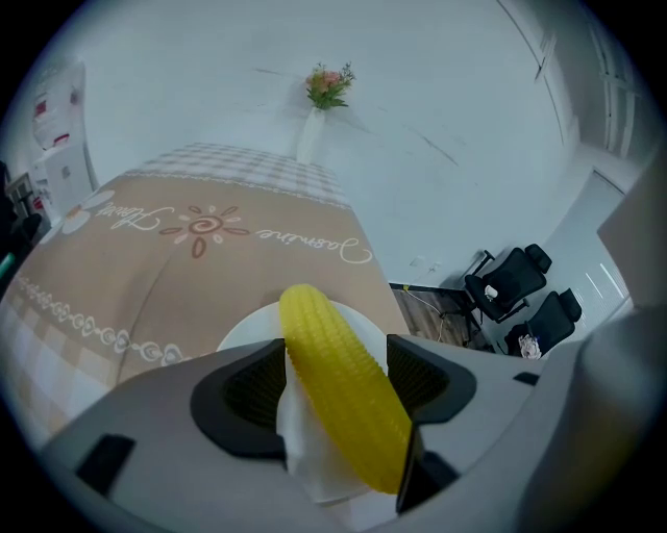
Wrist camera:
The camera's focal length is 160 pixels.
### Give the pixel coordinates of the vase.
<310, 134>

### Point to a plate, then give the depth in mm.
<246, 334>, 104 mm

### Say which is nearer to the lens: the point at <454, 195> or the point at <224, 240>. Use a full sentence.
Looking at the point at <454, 195> and the point at <224, 240>, what sits nearer the lens is the point at <224, 240>.

